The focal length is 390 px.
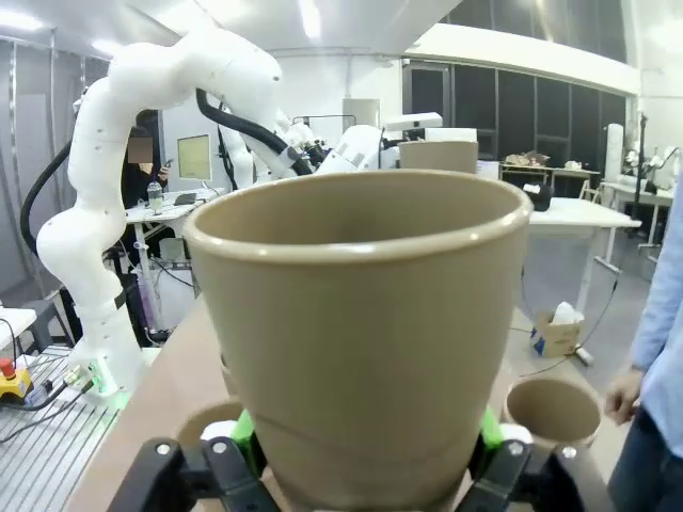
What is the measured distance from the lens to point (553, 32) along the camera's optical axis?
445.8 centimetres

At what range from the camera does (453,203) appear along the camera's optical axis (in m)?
0.096

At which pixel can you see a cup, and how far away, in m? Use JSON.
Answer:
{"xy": [363, 321], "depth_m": 0.054}

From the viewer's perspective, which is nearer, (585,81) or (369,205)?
(369,205)

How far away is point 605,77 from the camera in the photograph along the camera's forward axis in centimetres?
455.5

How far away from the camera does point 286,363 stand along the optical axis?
6.1 centimetres

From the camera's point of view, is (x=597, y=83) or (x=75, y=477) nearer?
(x=75, y=477)

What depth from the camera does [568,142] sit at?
515.4 centimetres

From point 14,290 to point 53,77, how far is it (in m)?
2.258

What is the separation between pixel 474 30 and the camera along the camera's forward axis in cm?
464.6

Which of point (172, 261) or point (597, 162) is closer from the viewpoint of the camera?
point (172, 261)

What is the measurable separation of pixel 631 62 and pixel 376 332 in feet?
23.966

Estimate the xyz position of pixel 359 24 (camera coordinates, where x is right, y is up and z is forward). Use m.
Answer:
(0.202, 2.980, 3.983)

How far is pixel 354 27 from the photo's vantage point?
4.089m

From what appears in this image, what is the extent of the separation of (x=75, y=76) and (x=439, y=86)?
16.737 ft

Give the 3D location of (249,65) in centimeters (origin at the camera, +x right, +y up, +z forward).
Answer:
(-14.6, 31.9, 52.9)

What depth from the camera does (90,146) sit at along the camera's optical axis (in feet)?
1.760

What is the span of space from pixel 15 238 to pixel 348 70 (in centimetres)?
501.0
